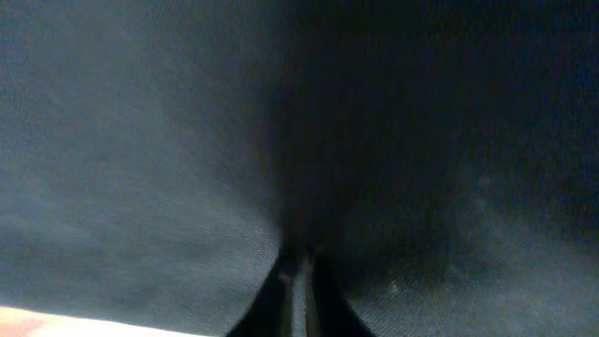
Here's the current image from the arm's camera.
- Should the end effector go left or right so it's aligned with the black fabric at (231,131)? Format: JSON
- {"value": "left"}
